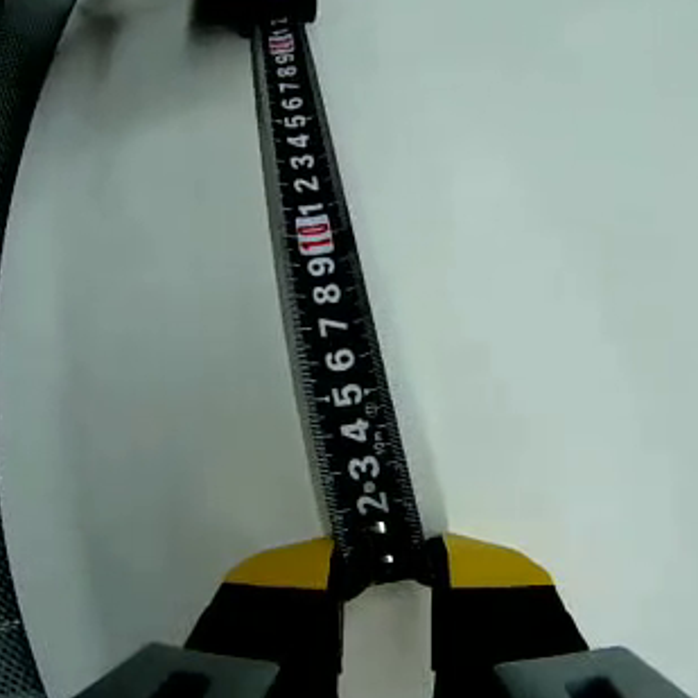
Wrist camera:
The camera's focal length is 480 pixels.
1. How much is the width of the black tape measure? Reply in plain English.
0.023 metres or so.
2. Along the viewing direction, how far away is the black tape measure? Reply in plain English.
It's 0.112 metres away.
